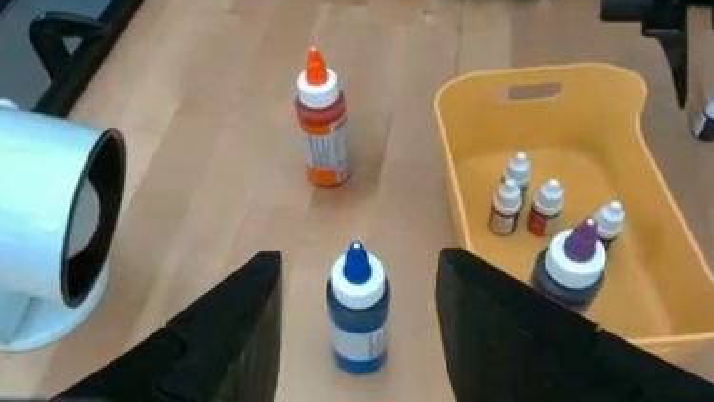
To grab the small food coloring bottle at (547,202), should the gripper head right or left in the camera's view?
right
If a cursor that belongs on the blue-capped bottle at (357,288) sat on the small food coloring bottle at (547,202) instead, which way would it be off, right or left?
right
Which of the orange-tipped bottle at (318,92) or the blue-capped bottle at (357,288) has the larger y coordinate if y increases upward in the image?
the orange-tipped bottle
